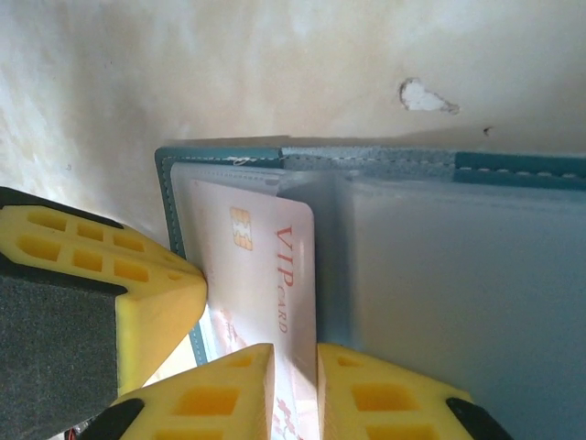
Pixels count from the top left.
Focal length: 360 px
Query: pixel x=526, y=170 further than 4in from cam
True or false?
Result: false
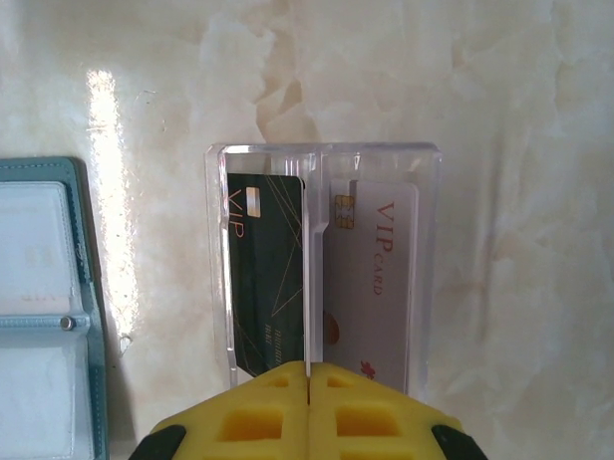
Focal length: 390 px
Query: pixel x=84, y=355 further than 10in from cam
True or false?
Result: false
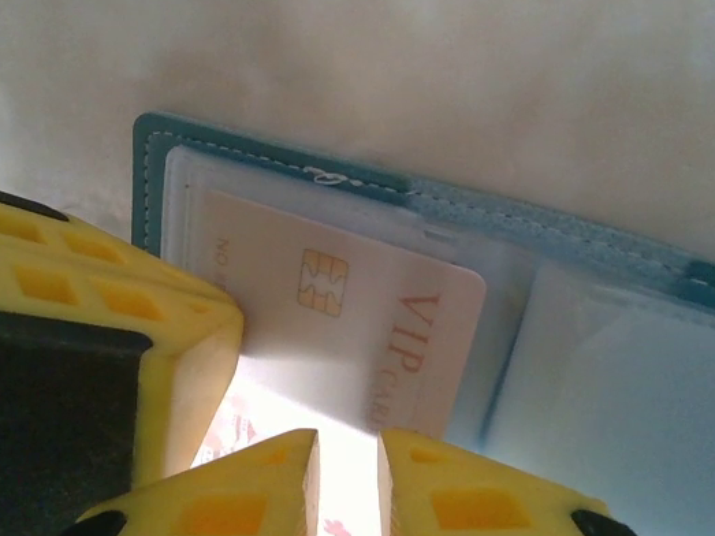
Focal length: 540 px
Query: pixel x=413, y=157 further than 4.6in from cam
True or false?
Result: false
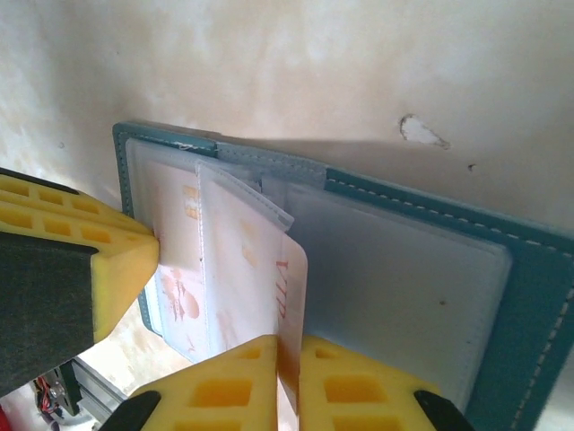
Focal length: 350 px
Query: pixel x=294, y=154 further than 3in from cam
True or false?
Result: true
